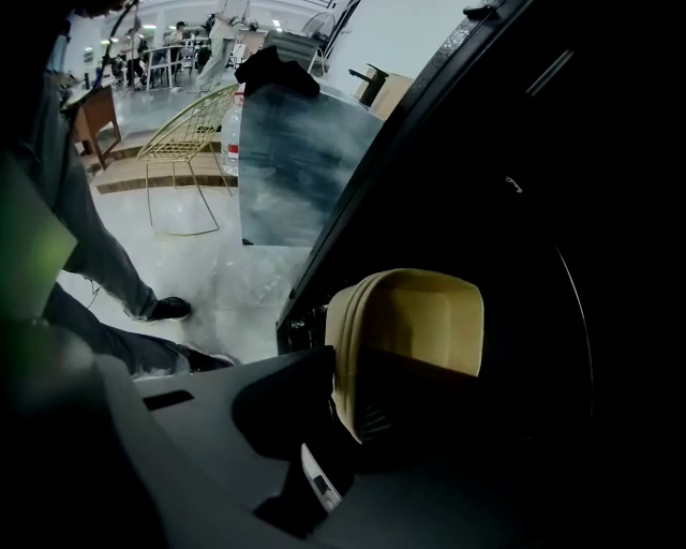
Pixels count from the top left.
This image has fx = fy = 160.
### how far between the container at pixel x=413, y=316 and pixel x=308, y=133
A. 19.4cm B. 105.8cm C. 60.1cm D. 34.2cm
C

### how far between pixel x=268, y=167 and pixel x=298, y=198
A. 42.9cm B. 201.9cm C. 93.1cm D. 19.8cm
D

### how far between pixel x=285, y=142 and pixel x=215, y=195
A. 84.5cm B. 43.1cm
A

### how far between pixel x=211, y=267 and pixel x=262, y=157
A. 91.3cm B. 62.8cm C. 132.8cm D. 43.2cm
B

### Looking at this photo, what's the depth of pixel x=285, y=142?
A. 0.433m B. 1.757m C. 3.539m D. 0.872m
A

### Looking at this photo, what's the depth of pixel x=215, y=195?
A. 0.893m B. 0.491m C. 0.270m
A

